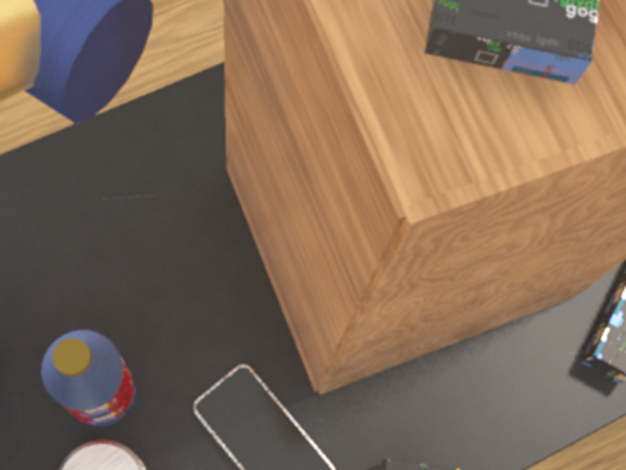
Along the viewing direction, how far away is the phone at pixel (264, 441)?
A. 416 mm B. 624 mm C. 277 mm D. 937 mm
D
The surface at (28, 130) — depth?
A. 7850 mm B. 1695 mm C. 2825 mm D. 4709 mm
B
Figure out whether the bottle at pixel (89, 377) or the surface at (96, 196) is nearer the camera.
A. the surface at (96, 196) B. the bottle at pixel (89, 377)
B
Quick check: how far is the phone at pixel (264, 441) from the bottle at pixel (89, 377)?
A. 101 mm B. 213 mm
B
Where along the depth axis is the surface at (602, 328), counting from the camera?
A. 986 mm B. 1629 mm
A
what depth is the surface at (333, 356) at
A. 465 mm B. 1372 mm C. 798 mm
C
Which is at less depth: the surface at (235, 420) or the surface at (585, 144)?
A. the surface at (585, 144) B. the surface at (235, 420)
A
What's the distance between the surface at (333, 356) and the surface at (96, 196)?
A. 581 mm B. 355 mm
B
